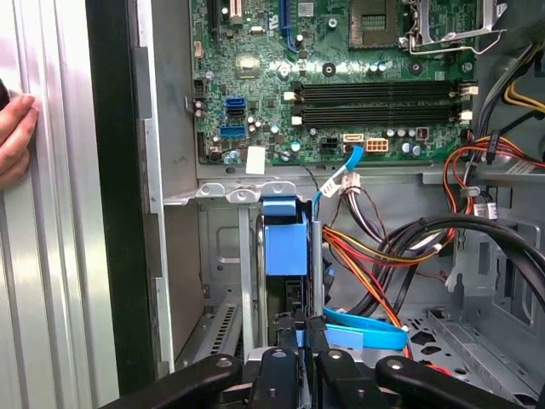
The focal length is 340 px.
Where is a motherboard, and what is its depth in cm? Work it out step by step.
Pixel: (305, 80)
Opposite edges: (193, 82), (473, 82)
Span in the image = 473 - 193 = 280 px
Physical span ≈ 23.7 cm
Depth = focal length · physical span / span in the image = 340 · 23.7 / 280 = 28.8 cm
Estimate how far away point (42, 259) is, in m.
0.339
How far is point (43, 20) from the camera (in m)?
0.316
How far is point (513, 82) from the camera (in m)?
0.272
